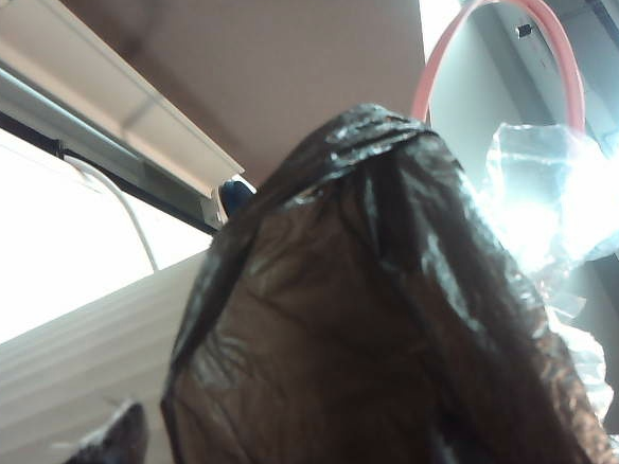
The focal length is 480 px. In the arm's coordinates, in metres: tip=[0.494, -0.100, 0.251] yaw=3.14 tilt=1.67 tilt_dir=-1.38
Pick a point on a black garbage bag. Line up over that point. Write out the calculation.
Black garbage bag: at (364, 338)
Where the gripper would land: (285, 421)
Error right in the image ≈ -0.003 m
Error up in the image ≈ 0.012 m
Image right, in the arm's axes = (cos(yaw), sin(yaw)) = (cos(3.14), sin(3.14)) = (-1.000, 0.002)
Image up, in the arm's axes = (-sin(yaw), cos(yaw)) = (-0.002, -1.000)
Move = error right * image right + error up * image up = -0.003 * (-1.000, 0.002) + 0.012 * (-0.002, -1.000) = (0.003, -0.012) m
Target = tip + move = (0.494, -0.100) + (0.003, -0.012) = (0.497, -0.112) m
Length of the move = sqrt(0.003^2 + (-0.012)^2) = 0.012 m
Lined up before moving (within 0.02 m)? 0.012 < 0.02, so yes
